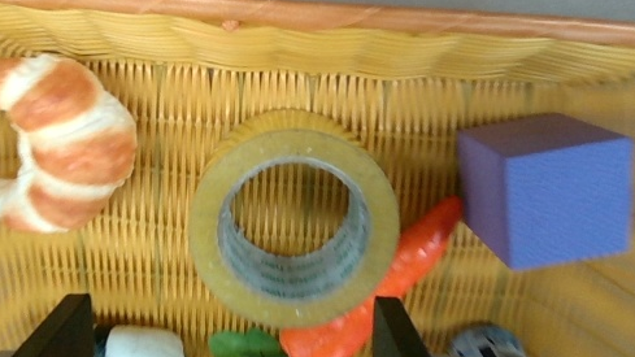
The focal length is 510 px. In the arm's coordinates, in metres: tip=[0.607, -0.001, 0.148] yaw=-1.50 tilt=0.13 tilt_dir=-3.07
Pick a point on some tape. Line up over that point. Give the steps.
Tape: pixel (281, 291)
Going straight down, the gripper lands at: (246, 187)
Gap right in the picture ≈ 0.019 m
Gap up in the picture ≈ -0.047 m
Picture right, in the arm's axes = (cos(yaw), sin(yaw)) = (cos(-1.50), sin(-1.50)) = (0.071, -0.997)
Picture up, in the arm's axes = (-sin(yaw), cos(yaw)) = (0.997, 0.071)
Move = gap right × picture right + gap up × picture up = 0.019 × (0.071, -0.997) + (-0.047) × (0.997, 0.071) = (-0.046, -0.022) m
New position = tip + move = (0.607, -0.001) + (-0.046, -0.022) = (0.561, -0.023) m
Distance to move = √((-0.046)² + (-0.022)²) = 0.051 m
Already lined up (within 0.02 m)? 0.051 ≥ 0.02, so no
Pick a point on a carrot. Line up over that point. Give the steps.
Carrot: pixel (321, 349)
Going straight down, the gripper lands at: (246, 187)
Gap right in the picture ≈ 0.042 m
Gap up in the picture ≈ -0.086 m
Picture right, in the arm's axes = (cos(yaw), sin(yaw)) = (cos(-1.50), sin(-1.50)) = (0.071, -0.997)
Picture up, in the arm's axes = (-sin(yaw), cos(yaw)) = (0.997, 0.071)
Move = gap right × picture right + gap up × picture up = 0.042 × (0.071, -0.997) + (-0.086) × (0.997, 0.071) = (-0.083, -0.048) m
New position = tip + move = (0.607, -0.001) + (-0.083, -0.048) = (0.524, -0.049) m
Distance to move = √((-0.083)² + (-0.048)²) = 0.096 m
Already lined up (within 0.02 m)? 0.096 ≥ 0.02, so no
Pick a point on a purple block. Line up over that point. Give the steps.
Purple block: pixel (547, 178)
Going straight down, the gripper lands at: (246, 187)
Gap right in the picture ≈ 0.147 m
Gap up in the picture ≈ 0.023 m
Picture right, in the arm's axes = (cos(yaw), sin(yaw)) = (cos(-1.50), sin(-1.50)) = (0.071, -0.997)
Picture up, in the arm's axes = (-sin(yaw), cos(yaw)) = (0.997, 0.071)
Move = gap right × picture right + gap up × picture up = 0.147 × (0.071, -0.997) + 0.023 × (0.997, 0.071) = (0.033, -0.145) m
New position = tip + move = (0.607, -0.001) + (0.033, -0.145) = (0.640, -0.146) m
Distance to move = √(0.033² + (-0.145)²) = 0.149 m
Already lined up (within 0.02 m)? 0.149 ≥ 0.02, so no
